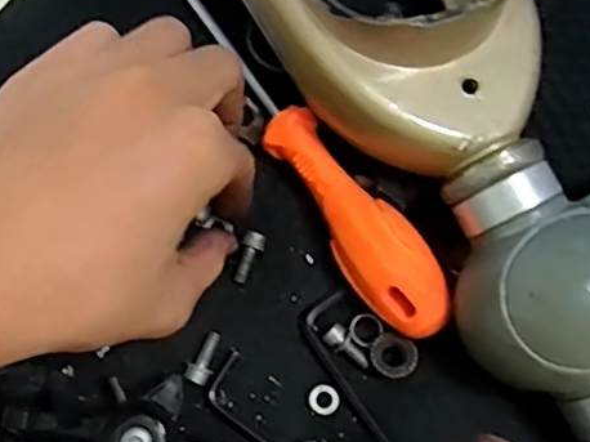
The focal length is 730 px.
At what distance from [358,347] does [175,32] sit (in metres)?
0.138

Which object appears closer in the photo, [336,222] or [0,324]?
[0,324]

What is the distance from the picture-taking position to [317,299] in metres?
0.300

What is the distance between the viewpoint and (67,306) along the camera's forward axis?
20.2 cm

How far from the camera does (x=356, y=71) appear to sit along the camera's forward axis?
0.267m

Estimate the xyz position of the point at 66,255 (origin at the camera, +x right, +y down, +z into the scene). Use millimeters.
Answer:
(-63, 10, 198)

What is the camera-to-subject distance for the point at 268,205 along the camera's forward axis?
311 millimetres

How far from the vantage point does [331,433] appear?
28.4 centimetres

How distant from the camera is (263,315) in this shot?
297 mm

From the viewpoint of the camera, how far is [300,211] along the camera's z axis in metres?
0.313

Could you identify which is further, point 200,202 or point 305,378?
point 305,378

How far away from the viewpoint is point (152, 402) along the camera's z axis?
26.4cm

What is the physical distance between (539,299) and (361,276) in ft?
0.212

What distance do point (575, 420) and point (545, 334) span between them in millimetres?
43

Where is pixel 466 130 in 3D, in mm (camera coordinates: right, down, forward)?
(62, -33, 269)

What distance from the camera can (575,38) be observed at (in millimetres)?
346

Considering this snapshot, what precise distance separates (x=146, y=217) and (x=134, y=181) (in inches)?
0.44

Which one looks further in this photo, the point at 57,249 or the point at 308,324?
the point at 308,324

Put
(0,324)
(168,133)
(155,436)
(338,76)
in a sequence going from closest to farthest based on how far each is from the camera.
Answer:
(0,324), (168,133), (155,436), (338,76)

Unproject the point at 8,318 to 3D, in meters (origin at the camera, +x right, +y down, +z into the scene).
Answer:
(-0.077, 0.026, 0.192)

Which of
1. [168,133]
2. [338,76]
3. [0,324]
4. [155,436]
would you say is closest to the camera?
[0,324]

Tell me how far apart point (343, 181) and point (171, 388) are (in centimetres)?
10.5

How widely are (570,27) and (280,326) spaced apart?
195 mm
